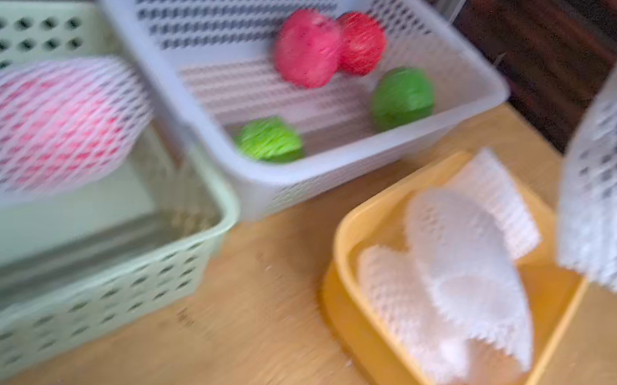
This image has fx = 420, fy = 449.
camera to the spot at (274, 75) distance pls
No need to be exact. About 476 mm.
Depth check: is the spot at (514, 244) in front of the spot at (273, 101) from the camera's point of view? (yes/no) yes
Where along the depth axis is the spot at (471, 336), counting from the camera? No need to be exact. 280 mm or so.
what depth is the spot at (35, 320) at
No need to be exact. About 206 mm.
